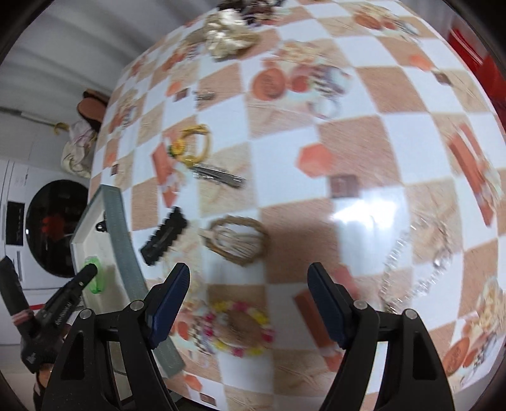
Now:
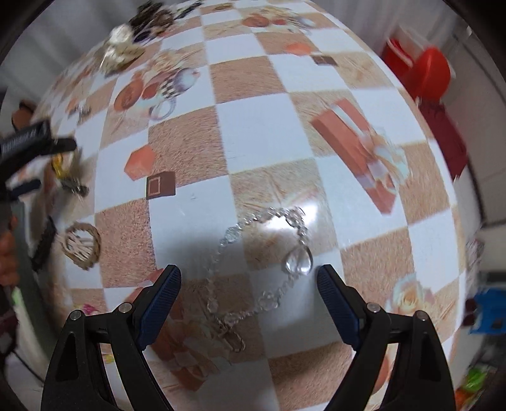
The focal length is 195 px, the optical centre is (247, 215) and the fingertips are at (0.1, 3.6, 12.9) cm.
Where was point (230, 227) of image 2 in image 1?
[405, 229]
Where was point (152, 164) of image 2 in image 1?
[330, 165]
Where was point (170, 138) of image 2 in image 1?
[344, 140]
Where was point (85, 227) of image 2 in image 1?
[246, 222]
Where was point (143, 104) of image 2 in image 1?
[296, 97]
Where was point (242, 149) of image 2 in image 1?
[409, 163]
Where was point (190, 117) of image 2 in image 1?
[358, 122]
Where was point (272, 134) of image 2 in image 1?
[427, 152]
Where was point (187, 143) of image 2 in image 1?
[363, 149]
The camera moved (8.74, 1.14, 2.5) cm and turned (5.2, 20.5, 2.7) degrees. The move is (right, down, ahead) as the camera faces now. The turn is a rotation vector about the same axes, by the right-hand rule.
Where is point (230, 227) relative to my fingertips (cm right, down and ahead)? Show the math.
Same point in image 1: (405, 229)
Lens distortion: too large to triangulate
Estimated depth ≈ 12.6 cm
Right of the camera = (x − centre x) × depth / focal length = (230 − 247) × 12.6 / 195 = -1.1 cm
Down from the camera = (y − centre y) × depth / focal length = (227 − 215) × 12.6 / 195 = 0.8 cm
From the fingertips = (right, down, depth) − fingertips = (-1.1, 0.8, 12.6) − (0.1, 3.6, 12.9) = (-1.2, -2.8, -0.3) cm
Between the fingers? no
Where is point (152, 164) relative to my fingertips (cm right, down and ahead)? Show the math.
Same point in image 1: (330, 165)
Lens distortion: too large to triangulate
Estimated depth ≈ 13.9 cm
Right of the camera ≈ -7.6 cm
Down from the camera ≈ -4.1 cm
From the fingertips = (right, down, depth) − fingertips = (-7.6, -4.1, 13.9) − (0.1, 3.6, 12.9) = (-7.7, -7.7, 1.0) cm
Between the fingers? no
